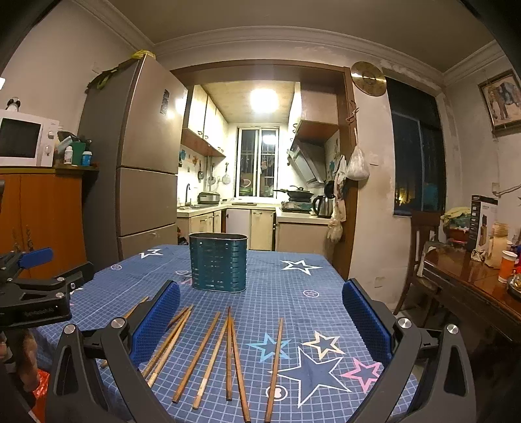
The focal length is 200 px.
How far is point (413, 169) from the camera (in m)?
1.361
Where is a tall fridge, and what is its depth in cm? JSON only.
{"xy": [131, 119], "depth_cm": 77.0}
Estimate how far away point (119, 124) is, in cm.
76.2
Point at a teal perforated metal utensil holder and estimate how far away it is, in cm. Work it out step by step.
Location: (218, 256)
Edge pixels: (190, 261), (245, 263)
Size in the image = sqrt((245 - 190)**2 + (263 - 261)**2) = 55 px
Real size ~ 14.1 cm
Distance = focal length * real size / size in the image = 200 * 14.1 / 55 = 51.3 cm
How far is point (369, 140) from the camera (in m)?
1.291
